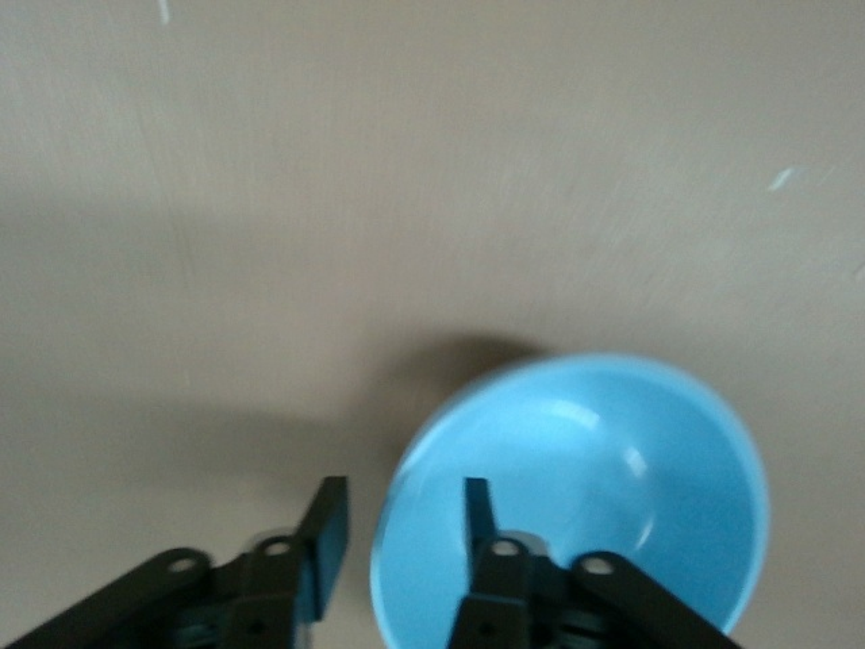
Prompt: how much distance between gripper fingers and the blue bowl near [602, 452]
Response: Approx. 8.3 centimeters

